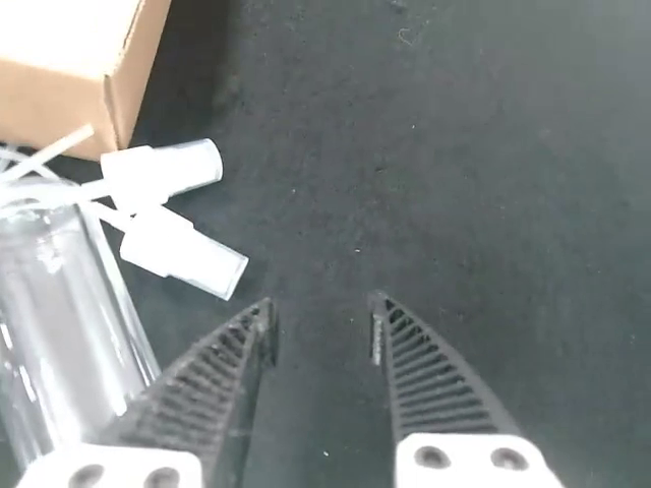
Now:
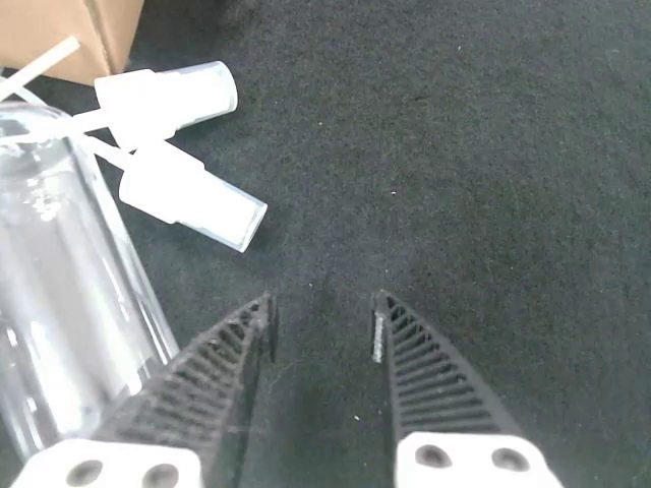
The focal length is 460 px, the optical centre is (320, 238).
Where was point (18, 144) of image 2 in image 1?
[33, 210]
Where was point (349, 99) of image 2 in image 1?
[320, 170]
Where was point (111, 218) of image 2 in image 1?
[111, 271]
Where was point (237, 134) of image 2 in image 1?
[222, 199]
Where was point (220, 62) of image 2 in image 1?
[208, 139]
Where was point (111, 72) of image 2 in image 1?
[118, 150]
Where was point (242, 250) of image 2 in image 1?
[227, 298]
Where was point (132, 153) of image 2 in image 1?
[133, 216]
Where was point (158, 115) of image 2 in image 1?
[155, 184]
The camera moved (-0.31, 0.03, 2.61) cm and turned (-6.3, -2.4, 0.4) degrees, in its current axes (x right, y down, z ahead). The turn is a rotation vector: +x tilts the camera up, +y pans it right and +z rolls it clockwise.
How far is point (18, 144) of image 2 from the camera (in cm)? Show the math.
Match in image 1: (33, 210)
Lens distortion: small
Corrected for the turn = (33, 210) rotated by (6.3, 2.4, -0.4) degrees = (55, 162)
Disparity in x = 55 − 18 = 37 px
Pixels from centre = 55 − 320 = -265 px
Depth = (focal length × move right − pixels from centre × move ahead) / disparity = (460 × (-0.31) − (-265) × 2.61) / 37 = (-142.6 − (-691.65)) / 37 = 549.05 / 37 = 14.8 cm
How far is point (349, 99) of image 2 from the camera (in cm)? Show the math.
Match in image 1: (320, 170)
Lens distortion: small
Corrected for the turn = (320, 170) rotated by (6.3, 2.4, -0.4) degrees = (339, 117)
Disparity in y = 117 − 99 = 18 px
Pixels from centre = 117 − 238 = -121 px
Depth = (focal length × move down − pixels from centre × move ahead) / disparity = (460 × 0.03 − (-121) × 2.61) / 18 = (13.8 − (-315.81)) / 18 = 329.61 / 18 = 18.3 cm
